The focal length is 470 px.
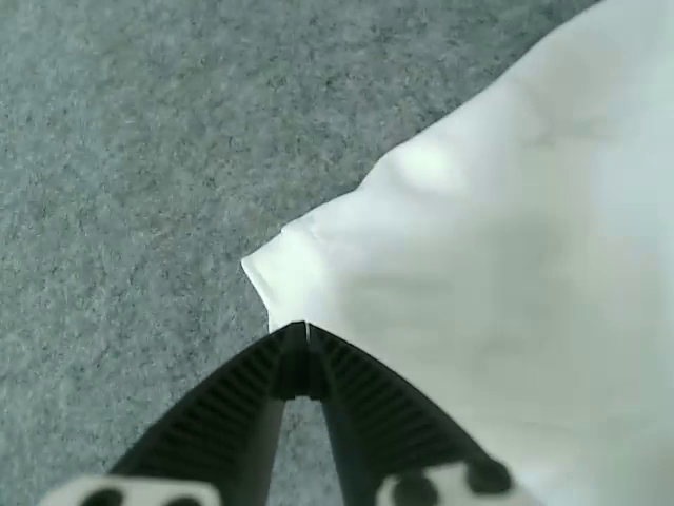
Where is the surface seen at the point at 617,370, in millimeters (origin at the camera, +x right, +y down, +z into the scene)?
(84, 35, 142)

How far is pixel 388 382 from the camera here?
4.11 inches

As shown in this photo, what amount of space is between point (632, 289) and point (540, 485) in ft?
0.213

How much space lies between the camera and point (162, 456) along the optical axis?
83 millimetres

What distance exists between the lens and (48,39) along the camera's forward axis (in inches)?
11.62

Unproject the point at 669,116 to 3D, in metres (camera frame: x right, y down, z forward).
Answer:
(0.107, -0.044, 0.152)

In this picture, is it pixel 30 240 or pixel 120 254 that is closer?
pixel 120 254

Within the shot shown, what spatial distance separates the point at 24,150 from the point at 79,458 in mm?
180

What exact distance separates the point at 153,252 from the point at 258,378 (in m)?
0.145

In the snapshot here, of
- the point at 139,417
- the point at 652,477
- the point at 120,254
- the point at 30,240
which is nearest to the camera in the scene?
the point at 652,477

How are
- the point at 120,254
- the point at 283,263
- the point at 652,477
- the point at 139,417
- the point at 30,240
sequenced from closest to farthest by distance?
the point at 652,477, the point at 283,263, the point at 139,417, the point at 120,254, the point at 30,240

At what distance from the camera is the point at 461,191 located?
16.7cm

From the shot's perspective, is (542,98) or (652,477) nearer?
(652,477)

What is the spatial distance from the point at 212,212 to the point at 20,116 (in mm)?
164

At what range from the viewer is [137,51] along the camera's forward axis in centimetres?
26.3

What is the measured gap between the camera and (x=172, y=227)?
0.750 feet

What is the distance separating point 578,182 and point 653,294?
0.042 metres

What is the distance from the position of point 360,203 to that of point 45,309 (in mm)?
183

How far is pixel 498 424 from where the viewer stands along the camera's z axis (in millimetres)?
149

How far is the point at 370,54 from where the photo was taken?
0.208 metres

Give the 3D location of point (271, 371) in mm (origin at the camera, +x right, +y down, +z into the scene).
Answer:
(-15, 27, 110)

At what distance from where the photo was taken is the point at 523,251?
15.9 cm
